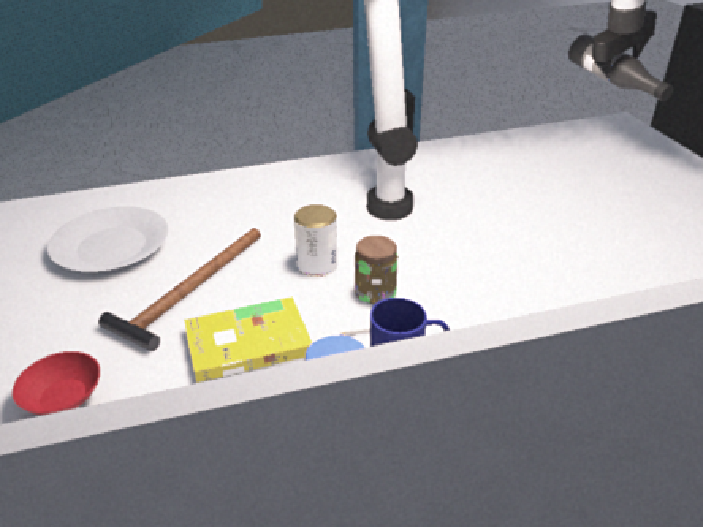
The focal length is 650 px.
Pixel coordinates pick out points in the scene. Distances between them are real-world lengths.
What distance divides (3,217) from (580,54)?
1.221 metres

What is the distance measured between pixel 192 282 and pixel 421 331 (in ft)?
1.363

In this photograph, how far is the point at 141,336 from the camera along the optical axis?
0.978 m

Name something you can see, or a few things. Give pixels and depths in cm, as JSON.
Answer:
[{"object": "book", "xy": [246, 337], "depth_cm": 97.8}, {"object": "bottle", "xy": [619, 70], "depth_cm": 126.7}, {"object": "bowl", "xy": [57, 383], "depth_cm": 92.7}, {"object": "plate", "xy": [108, 239], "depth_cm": 123.1}]

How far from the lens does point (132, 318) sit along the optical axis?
101.4 centimetres

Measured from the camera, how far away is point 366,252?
1.029 meters

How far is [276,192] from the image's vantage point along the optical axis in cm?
138.3

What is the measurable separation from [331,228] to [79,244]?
1.636 ft

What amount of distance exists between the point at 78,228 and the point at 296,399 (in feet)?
3.423

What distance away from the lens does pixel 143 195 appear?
4.513 ft

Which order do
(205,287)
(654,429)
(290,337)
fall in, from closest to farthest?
(654,429), (290,337), (205,287)

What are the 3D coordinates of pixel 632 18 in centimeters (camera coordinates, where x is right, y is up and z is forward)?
(50.6, 44.2, 118.7)

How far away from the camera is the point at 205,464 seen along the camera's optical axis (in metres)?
0.348

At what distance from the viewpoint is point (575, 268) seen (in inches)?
45.54

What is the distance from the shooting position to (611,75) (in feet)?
4.212

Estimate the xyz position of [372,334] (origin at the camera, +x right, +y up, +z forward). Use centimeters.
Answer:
(3.0, -10.2, 92.4)

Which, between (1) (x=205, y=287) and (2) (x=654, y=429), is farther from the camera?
(1) (x=205, y=287)

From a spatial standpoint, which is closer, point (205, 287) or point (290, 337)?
point (290, 337)
